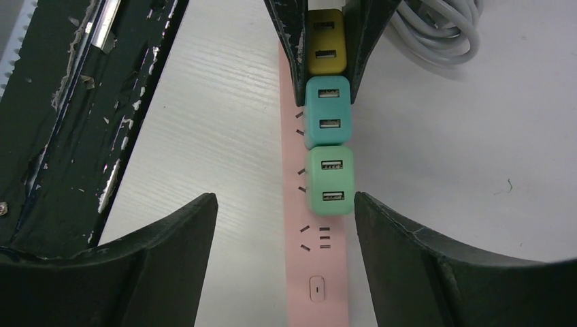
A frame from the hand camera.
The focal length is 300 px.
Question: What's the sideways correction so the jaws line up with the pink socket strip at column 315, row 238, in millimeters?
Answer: right by 22 millimeters

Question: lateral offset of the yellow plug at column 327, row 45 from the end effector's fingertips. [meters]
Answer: right by 0.026 meters

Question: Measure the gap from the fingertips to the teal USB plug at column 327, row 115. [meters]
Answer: ~0.056 meters

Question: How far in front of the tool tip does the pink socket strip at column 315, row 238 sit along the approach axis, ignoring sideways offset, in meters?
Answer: ~0.011 meters

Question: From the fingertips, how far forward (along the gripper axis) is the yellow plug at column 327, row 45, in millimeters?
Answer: ~84 millimeters

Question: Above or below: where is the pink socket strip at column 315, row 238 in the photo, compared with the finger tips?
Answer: below

